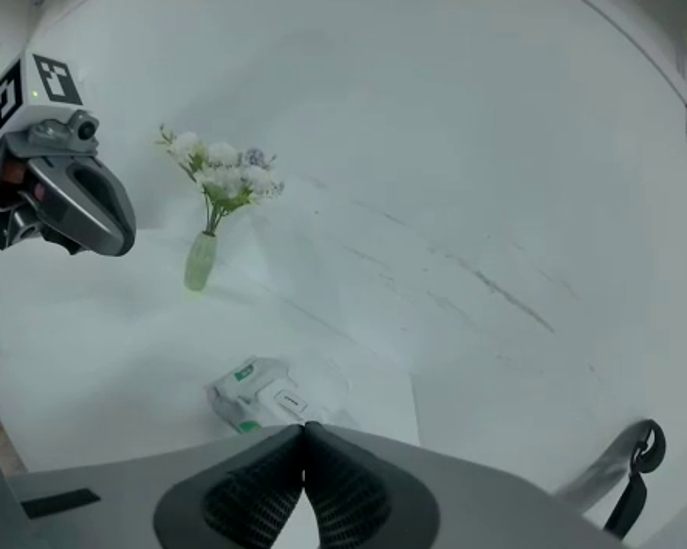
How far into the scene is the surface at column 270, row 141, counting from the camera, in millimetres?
It's 587 millimetres away.
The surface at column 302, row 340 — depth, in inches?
Somewhere near 20.0 inches.
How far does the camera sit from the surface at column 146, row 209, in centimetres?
That's 69.9 centimetres.
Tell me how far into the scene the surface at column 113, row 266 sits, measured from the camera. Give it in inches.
It's about 14.6 inches away.
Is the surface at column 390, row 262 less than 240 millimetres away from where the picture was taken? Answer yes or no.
no
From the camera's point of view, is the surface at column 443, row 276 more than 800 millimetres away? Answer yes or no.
no
